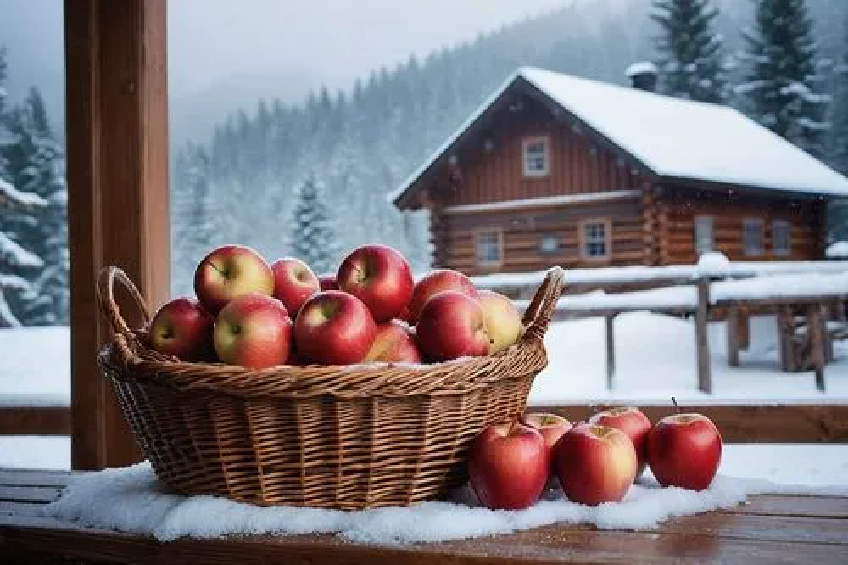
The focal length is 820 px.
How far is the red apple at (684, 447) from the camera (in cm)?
108.8
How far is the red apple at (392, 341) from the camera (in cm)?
109.5
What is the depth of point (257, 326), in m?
1.03
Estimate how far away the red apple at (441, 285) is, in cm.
124.4
